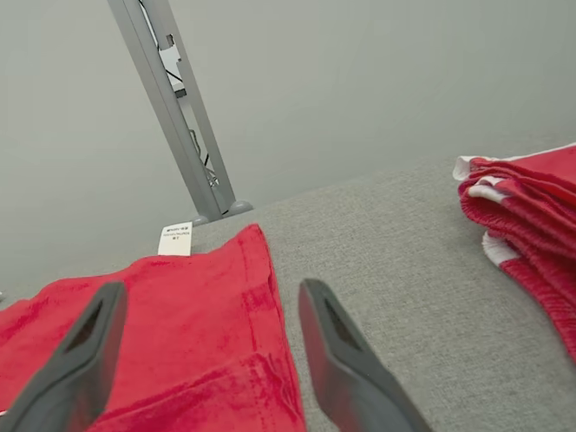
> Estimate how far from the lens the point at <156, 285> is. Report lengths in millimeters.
Its depth is about 297 mm.
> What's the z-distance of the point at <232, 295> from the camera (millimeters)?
Roughly 268 mm from the viewpoint.
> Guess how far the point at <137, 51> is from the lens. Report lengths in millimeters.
Approximately 577 mm.
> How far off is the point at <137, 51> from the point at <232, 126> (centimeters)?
My estimate is 16.8 cm.
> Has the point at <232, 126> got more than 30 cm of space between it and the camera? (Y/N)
Y
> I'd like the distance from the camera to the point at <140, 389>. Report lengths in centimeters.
It's 21.2 cm away.
